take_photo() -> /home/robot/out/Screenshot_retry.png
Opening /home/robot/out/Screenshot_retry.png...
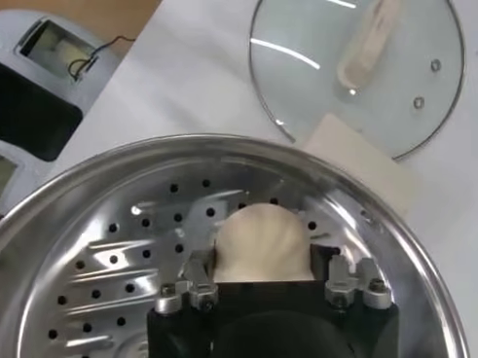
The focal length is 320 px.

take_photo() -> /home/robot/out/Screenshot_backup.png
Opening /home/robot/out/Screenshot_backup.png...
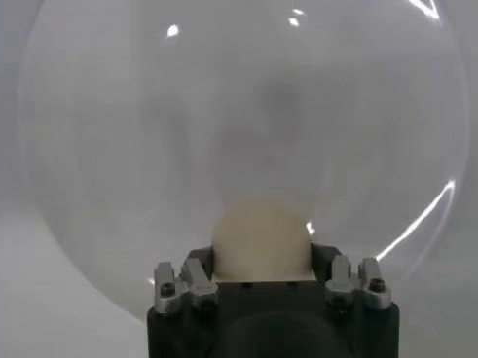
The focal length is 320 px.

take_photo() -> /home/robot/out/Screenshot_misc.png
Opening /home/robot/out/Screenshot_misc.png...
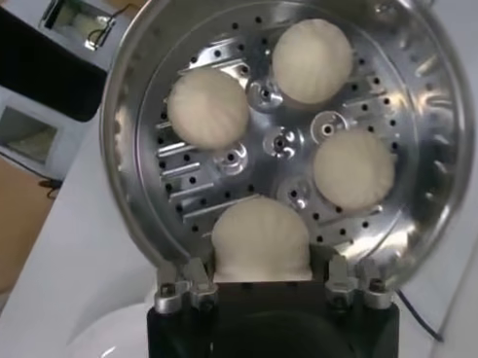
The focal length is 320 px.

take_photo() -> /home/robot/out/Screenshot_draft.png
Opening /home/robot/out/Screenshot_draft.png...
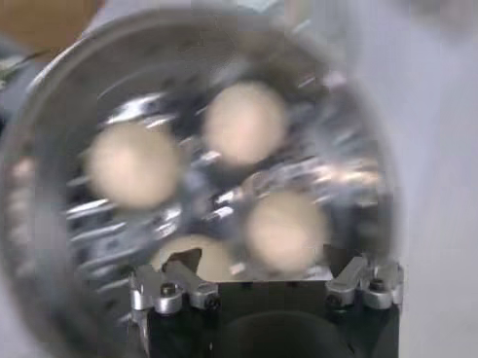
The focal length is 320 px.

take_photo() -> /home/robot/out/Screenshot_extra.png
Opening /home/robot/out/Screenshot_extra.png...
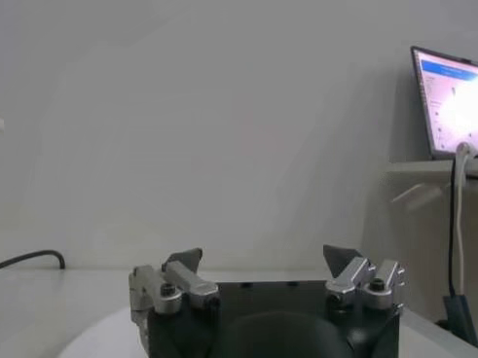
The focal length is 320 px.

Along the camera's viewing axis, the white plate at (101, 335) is 11.4 inches out.
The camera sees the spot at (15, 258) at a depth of 18.3 inches.
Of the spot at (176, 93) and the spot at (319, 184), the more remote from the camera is the spot at (319, 184).
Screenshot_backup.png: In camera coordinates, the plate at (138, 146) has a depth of 9.6 inches.
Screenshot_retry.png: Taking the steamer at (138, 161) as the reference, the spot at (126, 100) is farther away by 7.4 inches.
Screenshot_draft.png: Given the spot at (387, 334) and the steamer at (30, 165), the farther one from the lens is the steamer at (30, 165).
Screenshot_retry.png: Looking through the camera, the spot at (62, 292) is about 9.5 inches away.
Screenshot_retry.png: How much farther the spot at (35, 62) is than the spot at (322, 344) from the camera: 31.9 inches.
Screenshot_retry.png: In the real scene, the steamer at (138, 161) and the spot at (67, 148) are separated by 9.2 inches, point to point.
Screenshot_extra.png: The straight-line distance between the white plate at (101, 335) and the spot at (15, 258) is 10.3 inches.
